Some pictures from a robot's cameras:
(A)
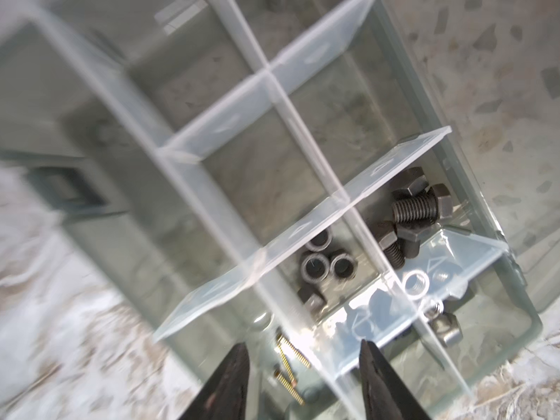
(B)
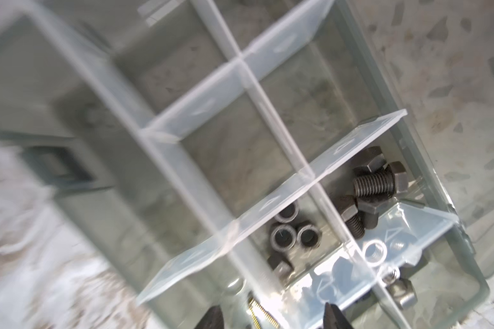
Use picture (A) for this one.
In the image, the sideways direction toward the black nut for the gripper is right.
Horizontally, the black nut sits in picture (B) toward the right.
